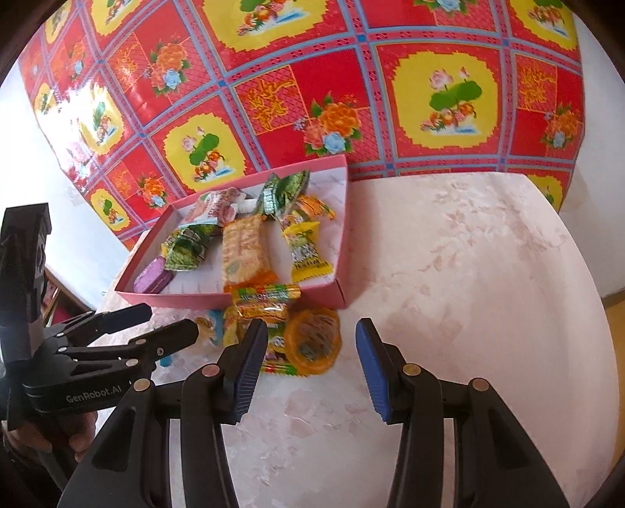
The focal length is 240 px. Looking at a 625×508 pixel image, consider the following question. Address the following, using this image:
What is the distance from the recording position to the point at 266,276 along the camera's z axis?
0.19 m

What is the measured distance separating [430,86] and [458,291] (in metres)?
0.19

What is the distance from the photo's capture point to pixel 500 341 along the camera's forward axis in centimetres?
10.7

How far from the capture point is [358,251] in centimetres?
19.5

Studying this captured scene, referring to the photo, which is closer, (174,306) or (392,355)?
(392,355)

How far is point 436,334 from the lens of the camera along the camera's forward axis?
0.13 metres

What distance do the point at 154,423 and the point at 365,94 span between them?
0.27 meters

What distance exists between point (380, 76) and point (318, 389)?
26.2 centimetres

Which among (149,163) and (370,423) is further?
(149,163)

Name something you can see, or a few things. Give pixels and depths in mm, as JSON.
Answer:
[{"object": "round marble-pattern table", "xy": [469, 274], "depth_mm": 145}, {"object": "gummy pack", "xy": [309, 340], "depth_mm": 136}]

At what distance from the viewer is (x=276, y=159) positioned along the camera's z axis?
10.43 inches

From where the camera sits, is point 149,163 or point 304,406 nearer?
point 304,406

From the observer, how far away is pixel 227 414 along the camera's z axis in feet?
0.20

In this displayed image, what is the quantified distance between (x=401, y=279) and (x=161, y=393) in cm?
15.8

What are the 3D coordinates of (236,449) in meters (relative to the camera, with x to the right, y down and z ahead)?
(-0.049, 0.123, 0.116)

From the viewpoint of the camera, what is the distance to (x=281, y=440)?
11.6cm

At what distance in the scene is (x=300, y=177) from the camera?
0.773ft

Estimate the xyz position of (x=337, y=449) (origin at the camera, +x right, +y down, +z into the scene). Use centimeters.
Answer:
(1.4, 10.5, 10.4)
